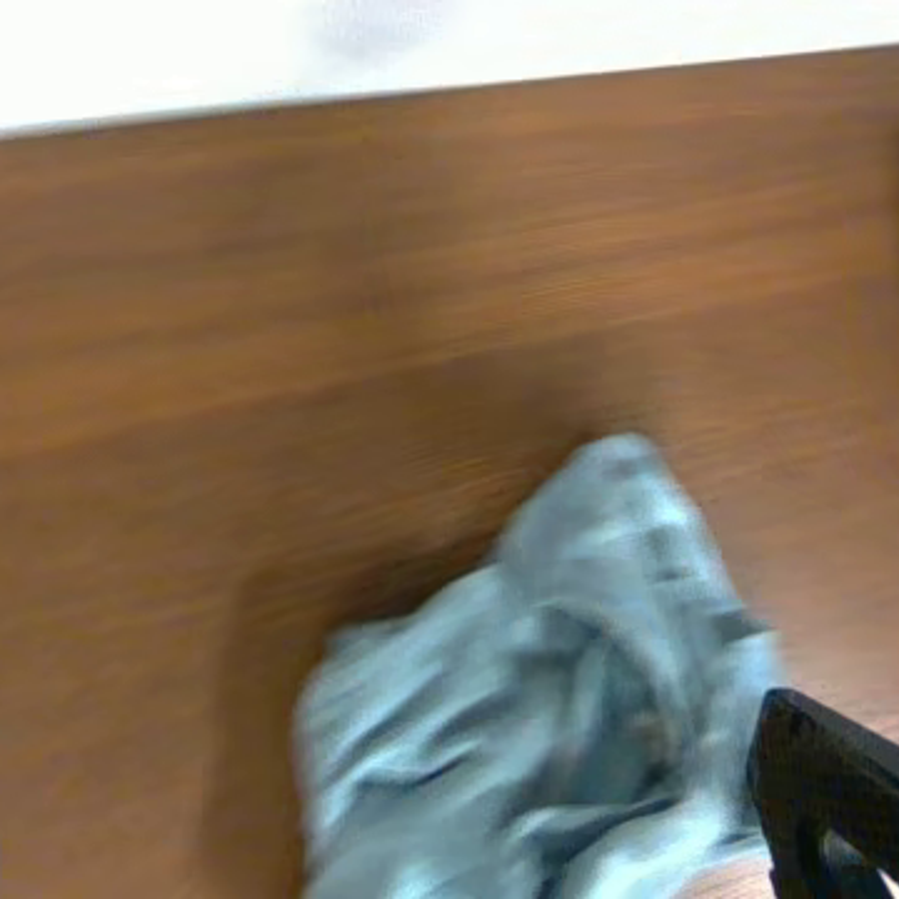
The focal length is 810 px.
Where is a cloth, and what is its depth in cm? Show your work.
Pixel: (525, 720)
Edges: (318, 668), (777, 668)
Apparent span = 777 - 318 = 459 px
Real span ≈ 20.4 cm
Depth = focal length · real span / apparent span = 810 · 20.4 / 459 = 36.0 cm
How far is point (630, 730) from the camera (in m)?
0.330
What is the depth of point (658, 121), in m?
0.470
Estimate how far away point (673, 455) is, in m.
0.430
